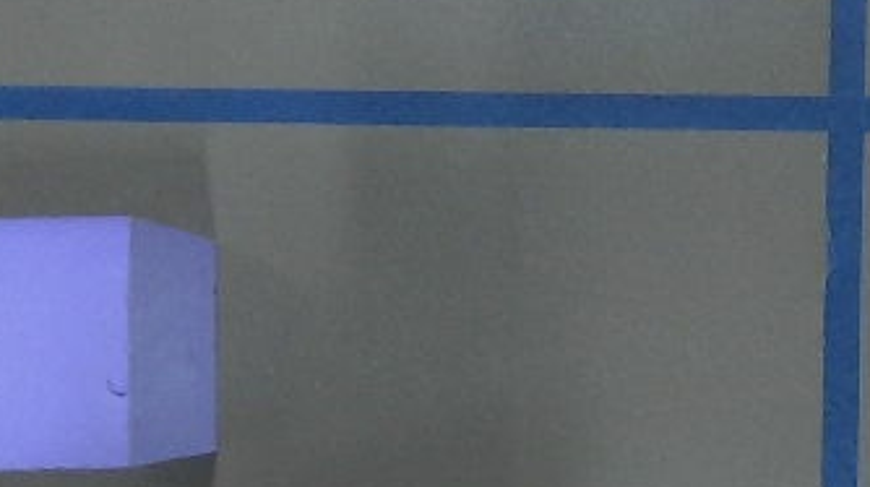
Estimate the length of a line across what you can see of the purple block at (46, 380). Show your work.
True size: about 5.2 cm
Edge pixels: (46, 220), (46, 467)
Size in pixels = 467 - 220 = 247 px
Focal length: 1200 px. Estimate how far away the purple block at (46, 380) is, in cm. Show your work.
Distance from the camera = focal length * true size / size in pixels = 1200 * 5.2 / 247 = 25.3 cm
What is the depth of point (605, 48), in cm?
31.3
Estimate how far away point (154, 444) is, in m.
0.27
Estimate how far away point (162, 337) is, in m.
0.28
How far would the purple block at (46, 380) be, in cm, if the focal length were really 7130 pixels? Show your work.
Distance from the camera = focal length * true size / size in pixels = 7130 * 5.2 / 247 = 150.1 cm
